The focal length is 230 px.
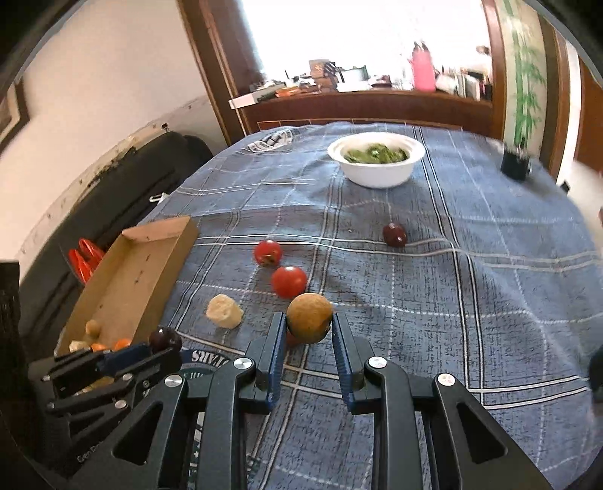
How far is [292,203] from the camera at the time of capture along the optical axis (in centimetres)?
33.8

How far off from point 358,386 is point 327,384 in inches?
4.26

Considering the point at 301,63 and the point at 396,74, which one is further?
the point at 301,63

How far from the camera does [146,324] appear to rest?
0.216 metres

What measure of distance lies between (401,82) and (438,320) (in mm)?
809

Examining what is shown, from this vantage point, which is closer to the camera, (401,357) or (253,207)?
(401,357)

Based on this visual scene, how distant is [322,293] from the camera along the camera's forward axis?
22.8 cm

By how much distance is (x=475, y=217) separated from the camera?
24.8 cm

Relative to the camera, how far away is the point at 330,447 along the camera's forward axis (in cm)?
12.8

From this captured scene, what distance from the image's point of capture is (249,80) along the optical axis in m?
0.994

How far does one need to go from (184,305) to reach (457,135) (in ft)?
2.071

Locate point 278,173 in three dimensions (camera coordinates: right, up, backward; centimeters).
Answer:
(-5.7, 16.7, -43.0)

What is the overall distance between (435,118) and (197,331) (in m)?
0.832

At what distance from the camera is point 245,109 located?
1044 mm

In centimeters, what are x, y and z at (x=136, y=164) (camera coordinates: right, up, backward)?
(-93.0, 51.6, -93.3)

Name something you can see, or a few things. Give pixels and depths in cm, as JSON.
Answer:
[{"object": "tan round fruit", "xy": [309, 317], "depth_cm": 11.4}]

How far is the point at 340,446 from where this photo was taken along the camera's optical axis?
12.7cm

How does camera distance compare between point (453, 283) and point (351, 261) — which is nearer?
point (453, 283)
